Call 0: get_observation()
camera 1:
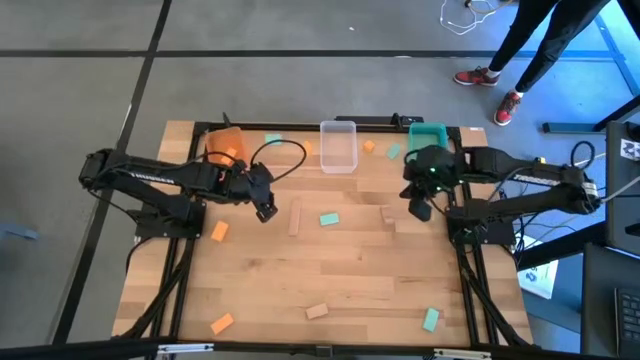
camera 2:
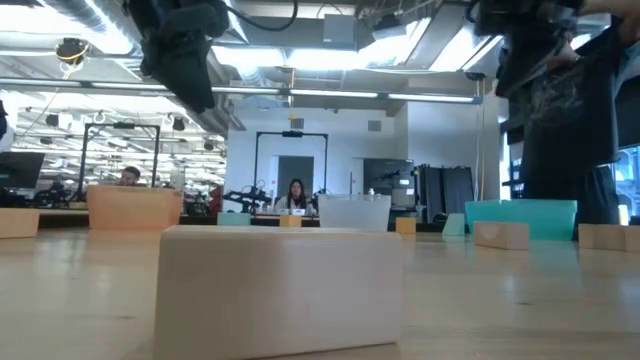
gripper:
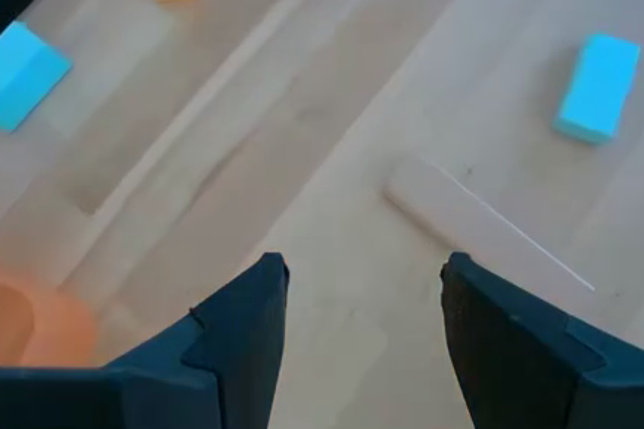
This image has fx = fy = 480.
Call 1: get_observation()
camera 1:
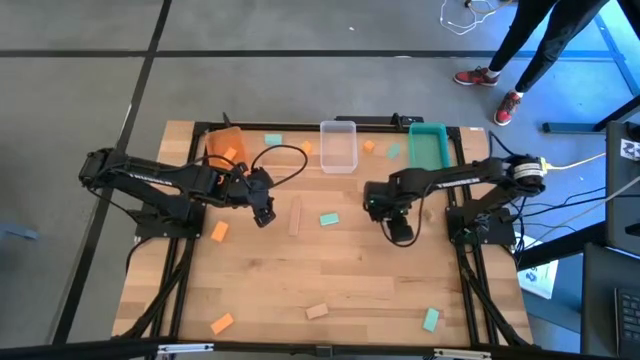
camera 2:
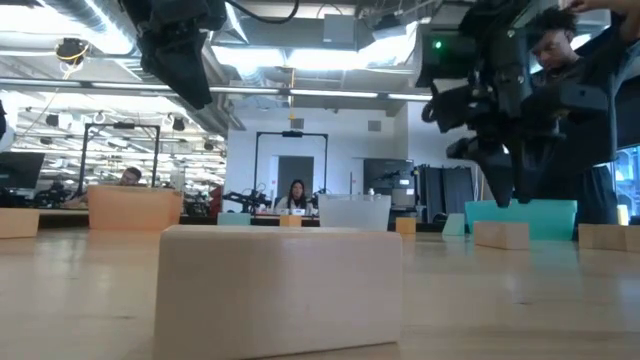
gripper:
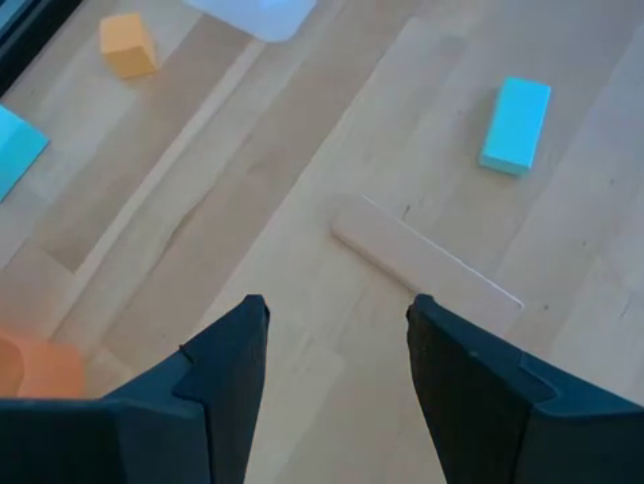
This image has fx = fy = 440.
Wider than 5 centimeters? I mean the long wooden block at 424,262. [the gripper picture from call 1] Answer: No
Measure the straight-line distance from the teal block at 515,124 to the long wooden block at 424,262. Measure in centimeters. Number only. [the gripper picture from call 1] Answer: 10.8
